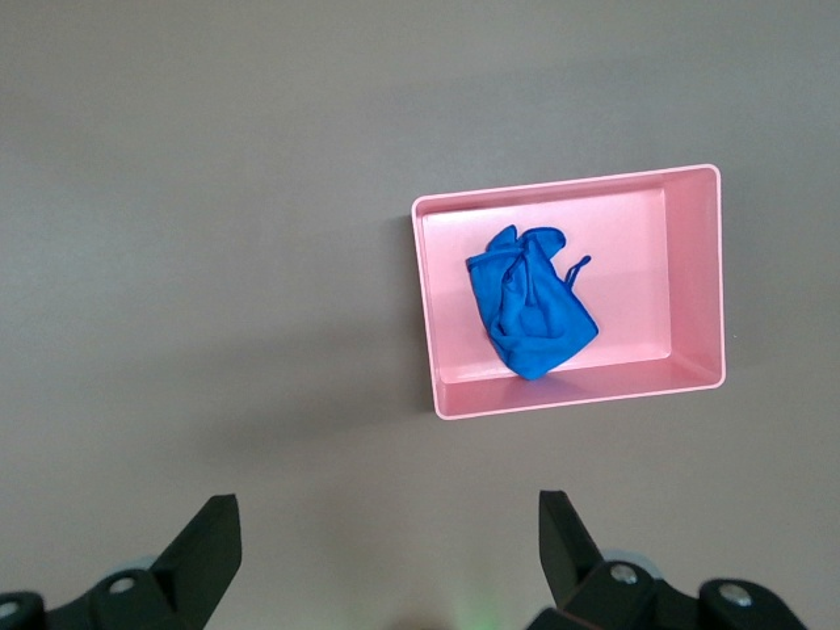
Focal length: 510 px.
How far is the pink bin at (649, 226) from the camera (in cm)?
57.7
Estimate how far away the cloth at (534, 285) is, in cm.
62.8
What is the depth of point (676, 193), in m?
0.594
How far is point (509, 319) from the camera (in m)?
0.617
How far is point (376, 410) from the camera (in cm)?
65.8
